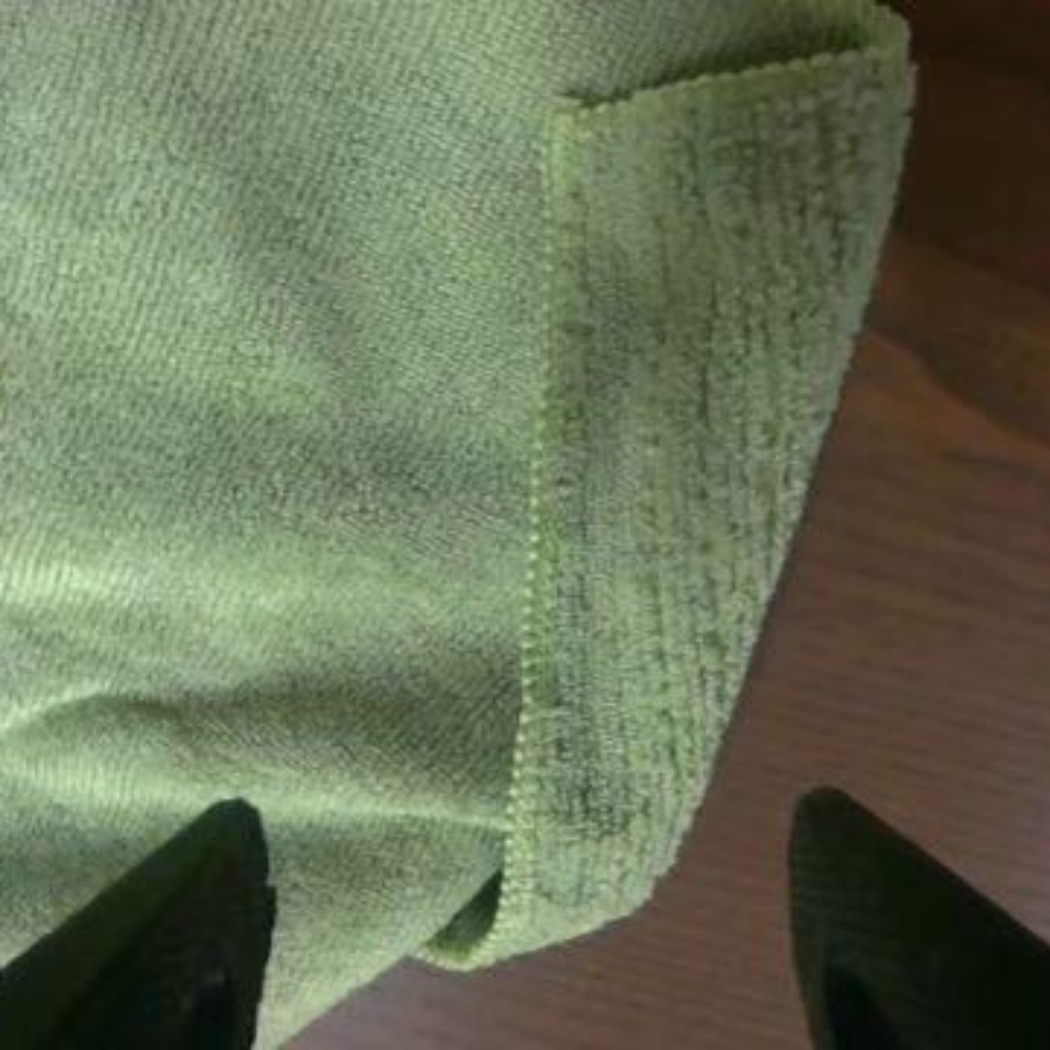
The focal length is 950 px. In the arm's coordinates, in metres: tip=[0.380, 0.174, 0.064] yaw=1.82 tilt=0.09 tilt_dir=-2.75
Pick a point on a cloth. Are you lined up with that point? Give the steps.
Cloth: at (27, 438)
Going straight down, the gripper lands at: (517, 615)
Gap right in the picture ~ -0.084 m
Gap up in the picture ~ 0.024 m
Picture right, in the arm's axes = (cos(yaw), sin(yaw)) = (cos(1.82), sin(1.82)) = (-0.247, 0.969)
Picture up, in the arm's axes = (-sin(yaw), cos(yaw)) = (-0.969, -0.247)
Move = gap right * picture right + gap up * picture up = -0.084 * (-0.247, 0.969) + 0.024 * (-0.969, -0.247) = (-0.003, -0.087) m
Target = tip + move = (0.380, 0.174) + (-0.003, -0.087) = (0.377, 0.087) m
Distance to move = sqrt((-0.003)**2 + (-0.087)**2) = 0.087 m
Lined up (within 0.02 m)? 0.087 >= 0.02, so no
